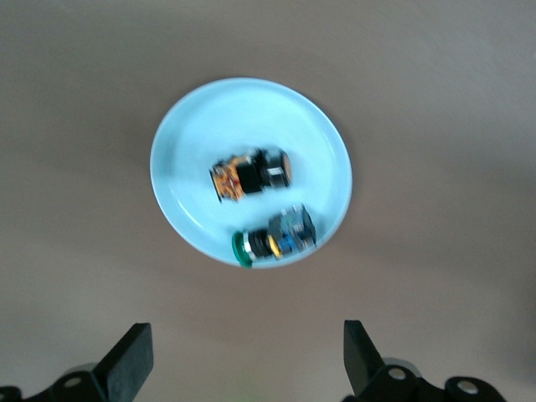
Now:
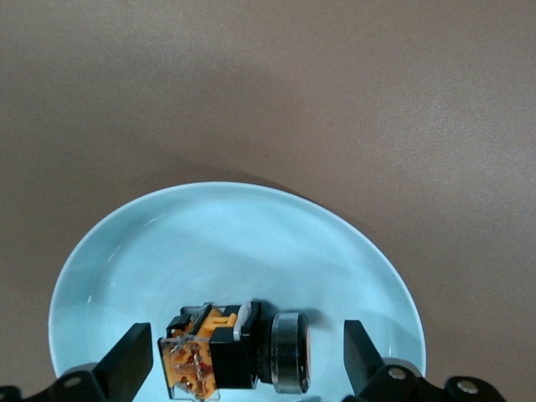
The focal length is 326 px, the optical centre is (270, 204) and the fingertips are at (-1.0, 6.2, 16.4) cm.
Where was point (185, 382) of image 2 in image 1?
[226, 192]
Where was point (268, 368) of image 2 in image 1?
[267, 178]
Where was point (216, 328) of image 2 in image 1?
[238, 162]
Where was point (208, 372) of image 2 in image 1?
[237, 183]
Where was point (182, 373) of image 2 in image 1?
[224, 187]
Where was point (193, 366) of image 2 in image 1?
[229, 182]
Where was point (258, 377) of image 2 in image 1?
[263, 183]
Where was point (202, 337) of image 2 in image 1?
[231, 166]
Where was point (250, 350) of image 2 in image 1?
[257, 170]
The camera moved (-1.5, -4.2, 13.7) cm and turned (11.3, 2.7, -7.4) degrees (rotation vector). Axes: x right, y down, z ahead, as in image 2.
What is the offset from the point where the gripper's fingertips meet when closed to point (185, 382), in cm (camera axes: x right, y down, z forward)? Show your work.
Same point in image 1: (226, 192)
Lens distortion: small
Without the rotation = (226, 192) rotated by (-11.3, -2.7, 7.4) degrees = (207, 250)
Parallax in y = 250 - 382 = -132 px
Pixels from centre = 250 - 204 = 46 px
Depth = (focal length * move down - pixels from centre * move ahead) / parallax = (326 * (-4.2) - 46 * 13.7) / (-132) = (-1369.2 - 630.2) / (-132) = -1999.4 / (-132) = 15.1 cm
Right of the camera = (x - centre x) * depth / focal length = (185 - 270) * 15.1 / 326 = -3.9 cm
Down from the camera = (y - centre y) * depth / focal length = (382 - 204) * 15.1 / 326 = 8.2 cm
From the fingertips = (right, down, depth) - fingertips = (-3.9, 8.2, 15.1) - (-1.0, 6.2, 16.4) = (-2.9, 2.0, -1.3) cm
Between the fingers? no
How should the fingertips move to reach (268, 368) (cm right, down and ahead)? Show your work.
Same point in image 1: (267, 178)
Lens distortion: small
Without the rotation = (267, 178) rotated by (-11.3, -2.7, 7.4) degrees = (251, 241)
Parallax in y = 241 - 368 = -127 px
Pixels from centre = 241 - 204 = 37 px
Depth = (focal length * move down - pixels from centre * move ahead) / parallax = (326 * (-4.2) - 37 * 13.7) / (-127) = (-1369.2 - 506.9) / (-127) = -1876.1 / (-127) = 14.8 cm
Right of the camera = (x - centre x) * depth / focal length = (268 - 270) * 14.8 / 326 = -0.1 cm
Down from the camera = (y - centre y) * depth / focal length = (368 - 204) * 14.8 / 326 = 7.4 cm
From the fingertips = (right, down, depth) - fingertips = (-0.1, 7.4, 14.8) - (-1.0, 6.2, 16.4) = (0.9, 1.2, -1.6) cm
Between the fingers? maybe
